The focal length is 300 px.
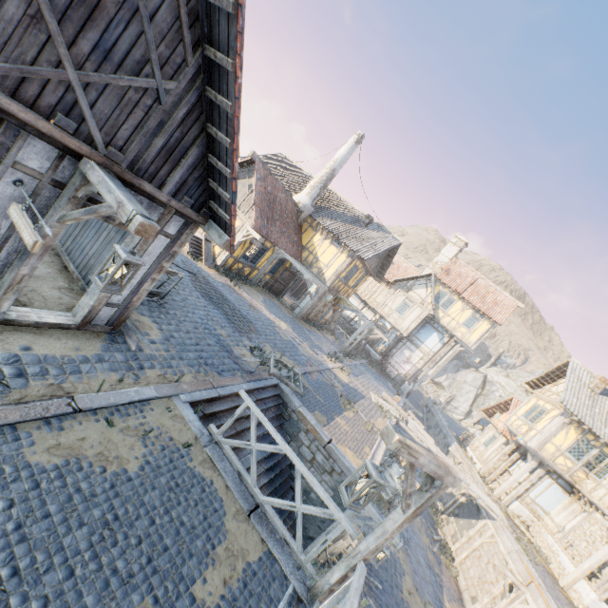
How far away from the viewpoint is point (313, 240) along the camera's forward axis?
840 inches

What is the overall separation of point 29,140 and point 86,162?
1.80ft

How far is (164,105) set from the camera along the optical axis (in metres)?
3.94

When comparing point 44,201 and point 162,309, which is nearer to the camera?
point 44,201

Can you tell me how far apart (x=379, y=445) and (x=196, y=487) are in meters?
9.28

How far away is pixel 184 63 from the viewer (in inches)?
150

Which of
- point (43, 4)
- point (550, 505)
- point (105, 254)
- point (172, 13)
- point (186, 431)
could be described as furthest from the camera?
point (550, 505)

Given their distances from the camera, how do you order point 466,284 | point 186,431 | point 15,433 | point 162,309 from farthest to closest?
1. point 466,284
2. point 162,309
3. point 186,431
4. point 15,433

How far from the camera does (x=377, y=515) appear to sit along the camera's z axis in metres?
8.59

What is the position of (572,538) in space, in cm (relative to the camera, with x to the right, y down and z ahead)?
(1436, 1253, 1627)

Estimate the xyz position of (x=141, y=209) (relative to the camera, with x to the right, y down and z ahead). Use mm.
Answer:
(-1920, -1114, 3582)

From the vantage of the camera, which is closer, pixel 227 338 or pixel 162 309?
pixel 162 309

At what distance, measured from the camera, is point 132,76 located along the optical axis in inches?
139

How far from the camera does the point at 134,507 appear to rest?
393cm

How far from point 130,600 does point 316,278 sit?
18001mm

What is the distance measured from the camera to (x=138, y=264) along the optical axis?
3.71 metres

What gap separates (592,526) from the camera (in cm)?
1591

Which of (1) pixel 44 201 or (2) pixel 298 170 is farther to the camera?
(2) pixel 298 170

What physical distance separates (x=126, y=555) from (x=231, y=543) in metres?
1.53

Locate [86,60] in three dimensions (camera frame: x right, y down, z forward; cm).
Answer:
(-228, -256, 319)

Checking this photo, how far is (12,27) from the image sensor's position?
2.72m

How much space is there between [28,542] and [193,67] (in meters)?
5.58

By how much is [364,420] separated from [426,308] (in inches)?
685
